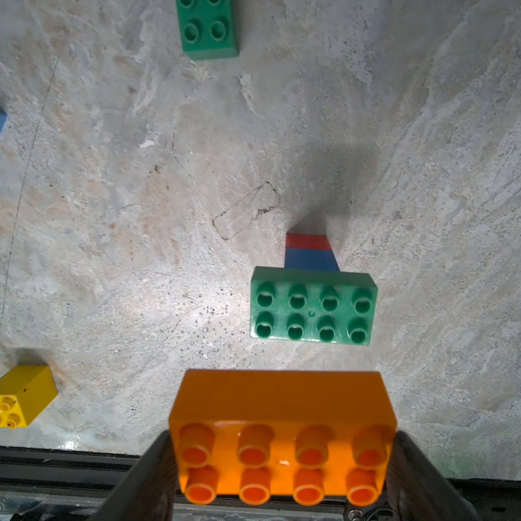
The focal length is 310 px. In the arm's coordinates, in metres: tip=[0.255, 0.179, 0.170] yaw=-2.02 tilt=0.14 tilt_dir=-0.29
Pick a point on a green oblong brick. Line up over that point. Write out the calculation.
Green oblong brick: pixel (312, 307)
Going straight down, the gripper lands at: (281, 450)
Error right in the picture ≈ 0.015 m
Error up in the picture ≈ 0.013 m
Picture right, in the arm's axes = (cos(yaw), sin(yaw)) = (cos(-2.02), sin(-2.02)) = (-0.434, -0.901)
Picture up, in the arm's axes = (-sin(yaw), cos(yaw)) = (0.901, -0.434)
Move = error right * picture right + error up * picture up = 0.015 * (-0.434, -0.901) + 0.013 * (0.901, -0.434) = (0.005, -0.019) m
Goal = tip + move = (0.255, 0.179) + (0.005, -0.019) = (0.260, 0.160) m
Distance to move = sqrt(0.005^2 + (-0.019)^2) = 0.01965 m
Lined up already (within 0.02 m)? 0.01965 < 0.02, so yes
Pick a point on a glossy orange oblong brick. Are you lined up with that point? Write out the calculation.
Glossy orange oblong brick: pixel (284, 411)
Going straight down, the gripper lands at: (281, 450)
Error right in the picture ≈ 0.001 m
Error up in the picture ≈ 0.016 m
Picture right, in the arm's axes = (cos(yaw), sin(yaw)) = (cos(-2.02), sin(-2.02)) = (-0.434, -0.901)
Picture up, in the arm's axes = (-sin(yaw), cos(yaw)) = (0.901, -0.434)
Move = error right * picture right + error up * picture up = 0.001 * (-0.434, -0.901) + 0.016 * (0.901, -0.434) = (0.014, -0.008) m
Goal = tip + move = (0.255, 0.179) + (0.014, -0.008) = (0.269, 0.171) m
Distance to move = sqrt(0.014^2 + (-0.008)^2) = 0.016 m
Lined up (within 0.02 m)? 0.016 < 0.02, so yes
